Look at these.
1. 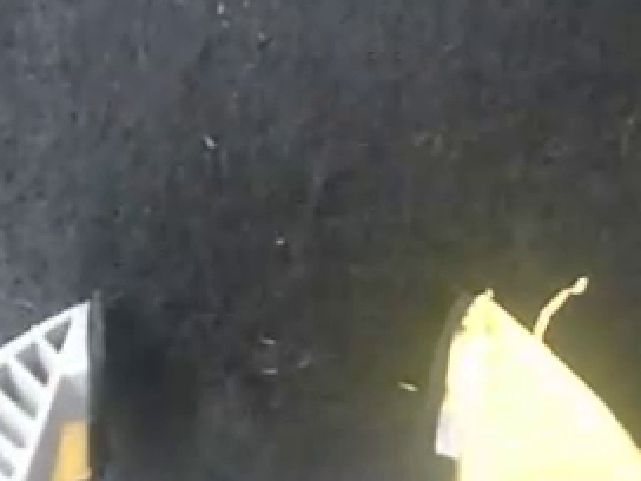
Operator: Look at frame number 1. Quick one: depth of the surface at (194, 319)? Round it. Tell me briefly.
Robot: The camera is 12 centimetres from the surface at (194, 319).
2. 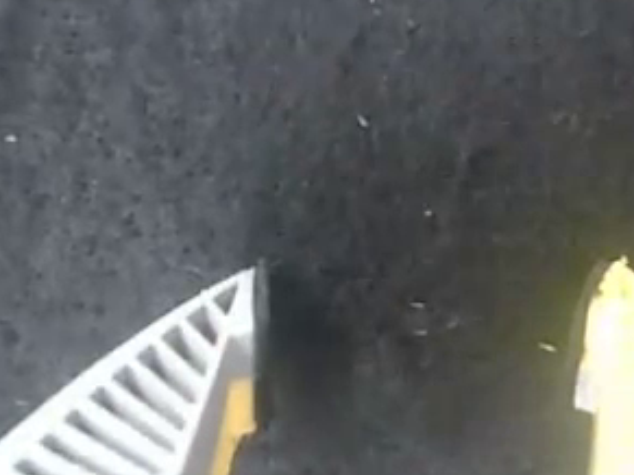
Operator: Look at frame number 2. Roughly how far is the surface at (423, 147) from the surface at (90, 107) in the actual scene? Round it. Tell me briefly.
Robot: roughly 4 centimetres
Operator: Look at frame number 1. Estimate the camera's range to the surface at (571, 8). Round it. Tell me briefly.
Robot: I'd say 12 centimetres.
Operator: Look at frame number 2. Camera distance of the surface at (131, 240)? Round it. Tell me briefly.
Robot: It's about 12 centimetres away.
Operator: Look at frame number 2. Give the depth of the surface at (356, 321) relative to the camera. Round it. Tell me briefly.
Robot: Approximately 13 centimetres.
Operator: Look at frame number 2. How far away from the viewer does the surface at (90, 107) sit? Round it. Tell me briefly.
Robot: Close to 12 centimetres.
